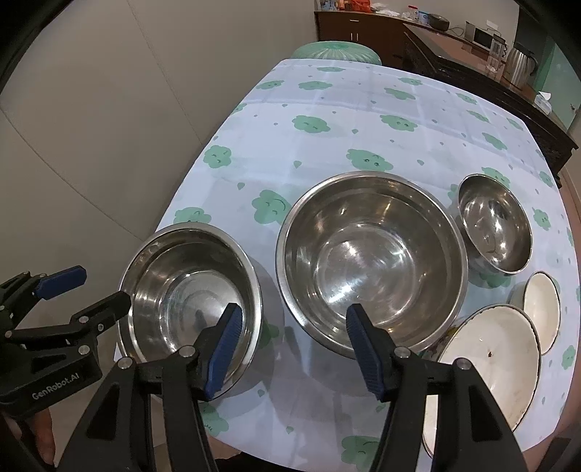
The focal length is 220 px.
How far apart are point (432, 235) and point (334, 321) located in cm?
13.4

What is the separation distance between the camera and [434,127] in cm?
30.2

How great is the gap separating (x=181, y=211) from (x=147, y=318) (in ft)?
0.532

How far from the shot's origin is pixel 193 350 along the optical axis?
0.076 metres

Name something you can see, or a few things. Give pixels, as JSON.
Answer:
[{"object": "sideboard", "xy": [472, 47]}, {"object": "kettle", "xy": [521, 62]}]

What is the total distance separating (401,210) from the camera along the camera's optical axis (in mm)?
217

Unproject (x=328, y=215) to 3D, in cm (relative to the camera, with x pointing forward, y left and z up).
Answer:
(22.8, -3.7, 3.7)

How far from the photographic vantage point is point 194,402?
53mm

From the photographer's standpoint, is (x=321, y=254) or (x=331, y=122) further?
(x=331, y=122)

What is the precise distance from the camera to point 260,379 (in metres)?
0.198

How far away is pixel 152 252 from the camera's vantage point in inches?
8.46

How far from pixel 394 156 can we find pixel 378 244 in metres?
0.150

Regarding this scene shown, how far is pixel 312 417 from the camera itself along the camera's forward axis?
175 mm

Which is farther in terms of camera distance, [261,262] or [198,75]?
[198,75]

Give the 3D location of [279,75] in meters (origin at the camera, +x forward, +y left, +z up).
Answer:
(0.432, 0.034, 0.439)

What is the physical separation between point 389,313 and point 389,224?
0.322 feet

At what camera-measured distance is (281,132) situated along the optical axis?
0.331m
